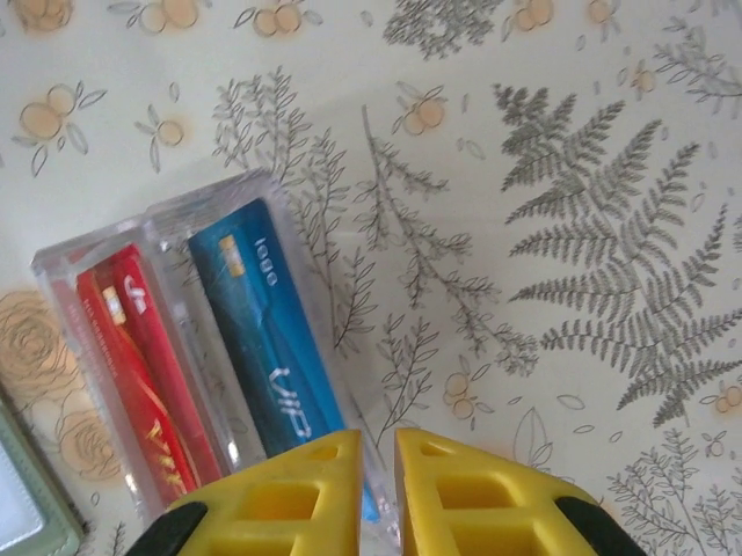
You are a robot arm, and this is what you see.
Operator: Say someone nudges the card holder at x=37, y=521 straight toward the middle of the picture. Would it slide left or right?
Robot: right
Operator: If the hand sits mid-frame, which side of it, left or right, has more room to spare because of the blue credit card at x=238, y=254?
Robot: right
